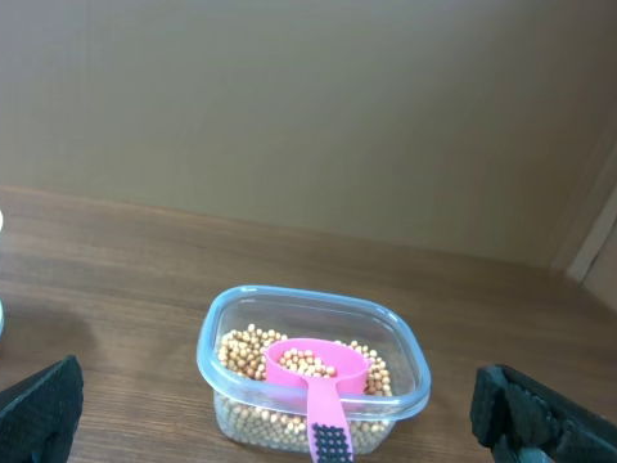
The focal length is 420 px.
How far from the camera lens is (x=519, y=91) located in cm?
58.6

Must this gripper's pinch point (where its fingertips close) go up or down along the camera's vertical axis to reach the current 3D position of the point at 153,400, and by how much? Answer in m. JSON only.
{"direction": "down", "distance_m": 0.093}

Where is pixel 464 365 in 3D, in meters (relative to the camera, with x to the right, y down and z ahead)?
(0.157, 0.136, 0.429)

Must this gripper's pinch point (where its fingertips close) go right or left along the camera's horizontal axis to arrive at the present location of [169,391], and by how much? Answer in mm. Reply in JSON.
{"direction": "left", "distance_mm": 103}

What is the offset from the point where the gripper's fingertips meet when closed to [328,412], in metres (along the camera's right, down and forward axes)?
(0.016, 0.063, 0.132)

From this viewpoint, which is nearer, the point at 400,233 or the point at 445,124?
the point at 445,124

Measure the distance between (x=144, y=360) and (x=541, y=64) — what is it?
0.605 meters

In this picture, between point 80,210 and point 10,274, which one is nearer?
point 10,274

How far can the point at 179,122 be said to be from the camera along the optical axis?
1.848ft

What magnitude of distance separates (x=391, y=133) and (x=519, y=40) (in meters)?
0.199

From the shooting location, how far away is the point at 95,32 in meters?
0.507

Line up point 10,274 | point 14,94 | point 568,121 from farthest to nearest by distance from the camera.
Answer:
point 568,121 → point 14,94 → point 10,274

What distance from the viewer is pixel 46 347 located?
1.076 ft

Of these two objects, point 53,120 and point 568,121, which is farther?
point 568,121

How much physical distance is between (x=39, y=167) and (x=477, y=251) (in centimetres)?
68.0

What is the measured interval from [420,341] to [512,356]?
102 mm

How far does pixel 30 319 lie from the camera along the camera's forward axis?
0.353 m

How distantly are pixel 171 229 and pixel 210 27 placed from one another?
0.265m

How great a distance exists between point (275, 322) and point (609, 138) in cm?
58.0

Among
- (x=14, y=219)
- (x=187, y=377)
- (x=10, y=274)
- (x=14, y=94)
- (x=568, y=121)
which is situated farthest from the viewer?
(x=568, y=121)

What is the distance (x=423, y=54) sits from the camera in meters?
0.554

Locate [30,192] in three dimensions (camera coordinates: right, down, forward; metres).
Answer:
(-0.400, -0.056, 0.572)

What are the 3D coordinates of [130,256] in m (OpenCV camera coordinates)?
(-0.209, 0.029, 0.477)

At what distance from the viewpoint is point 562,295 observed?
2.060 feet

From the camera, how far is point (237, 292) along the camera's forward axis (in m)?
0.331

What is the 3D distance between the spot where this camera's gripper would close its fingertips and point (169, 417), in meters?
0.247

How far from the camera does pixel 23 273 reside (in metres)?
0.408
